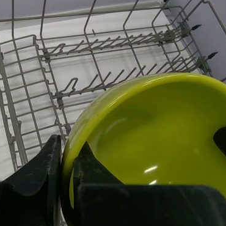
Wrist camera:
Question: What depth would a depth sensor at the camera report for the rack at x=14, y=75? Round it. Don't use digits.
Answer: Fifty-one centimetres.

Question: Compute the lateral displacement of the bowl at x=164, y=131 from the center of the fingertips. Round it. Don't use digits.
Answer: Right: six centimetres.

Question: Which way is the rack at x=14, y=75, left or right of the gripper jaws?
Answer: Left.

